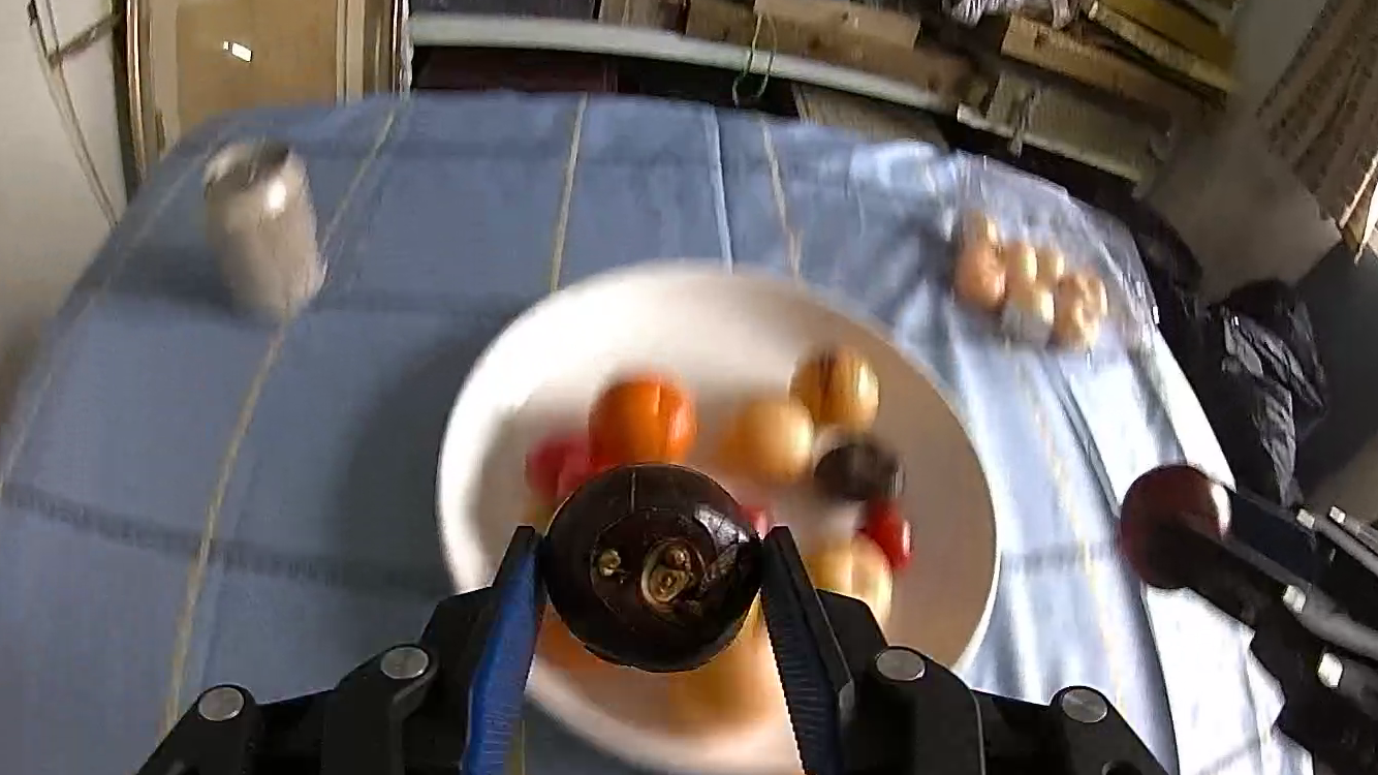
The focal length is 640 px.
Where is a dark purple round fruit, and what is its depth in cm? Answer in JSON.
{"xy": [649, 557], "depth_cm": 10.7}
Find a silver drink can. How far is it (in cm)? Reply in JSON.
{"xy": [258, 203], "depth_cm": 27.0}
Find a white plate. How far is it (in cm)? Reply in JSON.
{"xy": [729, 334], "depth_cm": 34.7}
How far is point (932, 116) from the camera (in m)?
1.240
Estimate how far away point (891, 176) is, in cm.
50.6
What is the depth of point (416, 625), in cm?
23.8
